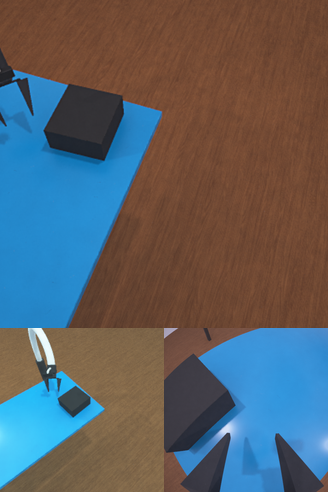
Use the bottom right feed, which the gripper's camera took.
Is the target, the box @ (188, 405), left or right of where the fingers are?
Left
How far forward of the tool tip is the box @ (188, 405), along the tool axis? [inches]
0.8 in
